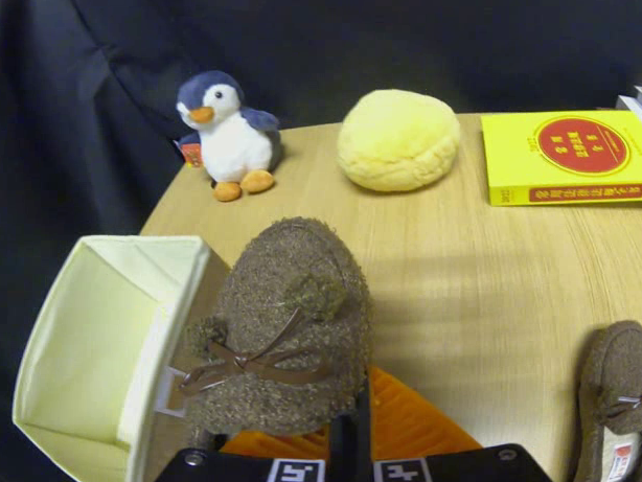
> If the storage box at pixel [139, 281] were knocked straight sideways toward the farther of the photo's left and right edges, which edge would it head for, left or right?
Right.
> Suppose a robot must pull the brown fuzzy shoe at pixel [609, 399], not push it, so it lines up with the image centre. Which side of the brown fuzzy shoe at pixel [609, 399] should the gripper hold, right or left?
Left.
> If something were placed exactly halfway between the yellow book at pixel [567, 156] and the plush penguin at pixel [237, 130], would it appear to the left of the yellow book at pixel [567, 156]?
Yes.
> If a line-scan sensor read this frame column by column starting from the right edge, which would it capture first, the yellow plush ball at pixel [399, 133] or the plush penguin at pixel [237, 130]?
The yellow plush ball.
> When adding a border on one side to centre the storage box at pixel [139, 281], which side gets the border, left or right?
Left.
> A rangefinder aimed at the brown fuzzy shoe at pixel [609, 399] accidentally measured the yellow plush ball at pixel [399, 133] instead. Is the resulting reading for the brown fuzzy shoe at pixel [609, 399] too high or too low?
Too high.
